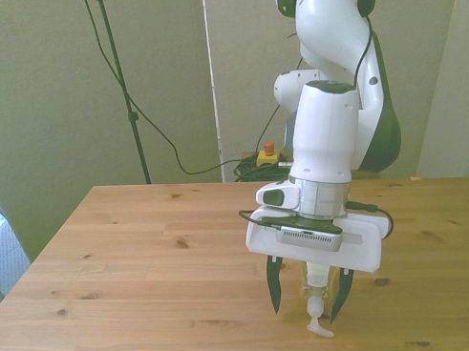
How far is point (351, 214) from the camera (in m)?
0.53
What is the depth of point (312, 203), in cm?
50.4
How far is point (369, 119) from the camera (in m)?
0.56
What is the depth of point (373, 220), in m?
0.52
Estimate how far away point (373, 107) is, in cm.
58.8
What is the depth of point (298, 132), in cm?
50.3
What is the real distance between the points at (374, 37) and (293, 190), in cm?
31.7
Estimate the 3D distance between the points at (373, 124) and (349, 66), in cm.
15.7
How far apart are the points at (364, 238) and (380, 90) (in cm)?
24.7
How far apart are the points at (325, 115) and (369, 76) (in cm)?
19.0
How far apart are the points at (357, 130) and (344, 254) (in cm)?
17.3
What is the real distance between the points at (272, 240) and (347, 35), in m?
0.36
